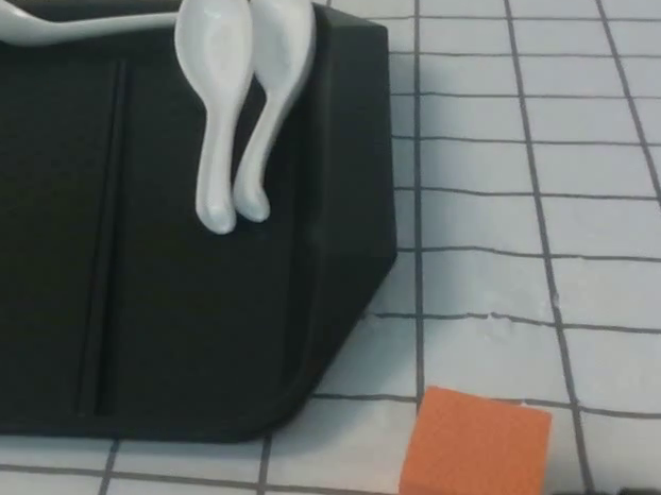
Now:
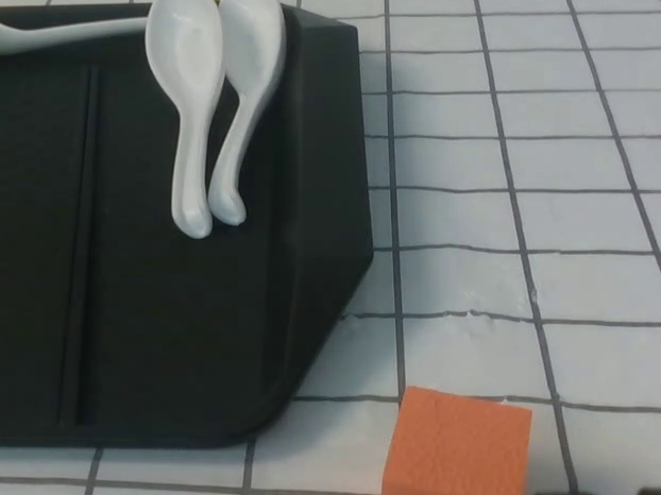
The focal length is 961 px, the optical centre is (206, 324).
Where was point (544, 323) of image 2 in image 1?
[565, 328]
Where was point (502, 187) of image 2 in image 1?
[527, 191]
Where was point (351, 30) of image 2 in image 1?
[381, 30]
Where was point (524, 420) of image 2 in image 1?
[544, 423]
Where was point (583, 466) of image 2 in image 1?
[600, 471]
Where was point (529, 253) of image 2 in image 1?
[552, 257]
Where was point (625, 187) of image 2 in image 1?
[651, 194]
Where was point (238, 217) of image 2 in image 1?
[262, 214]
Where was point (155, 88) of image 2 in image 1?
[183, 83]
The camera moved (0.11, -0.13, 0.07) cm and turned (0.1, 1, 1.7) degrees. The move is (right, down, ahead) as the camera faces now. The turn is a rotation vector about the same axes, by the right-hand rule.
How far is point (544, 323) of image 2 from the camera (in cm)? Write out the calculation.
Match in image 1: (565, 328)
Lens distortion: small
Without the rotation = (565, 328) rotated by (-0.1, -1, -1.7) degrees = (546, 319)
Shift in y = 319 - 323 = -4 px, too small to triangulate
Depth: about 32.9 cm
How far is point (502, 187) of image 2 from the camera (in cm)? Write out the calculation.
Match in image 1: (527, 191)
Lens distortion: small
Without the rotation = (527, 191) rotated by (-0.1, -1, -1.7) degrees = (504, 184)
Shift in y = 184 - 187 = -3 px, too small to triangulate
Depth: about 38.6 cm
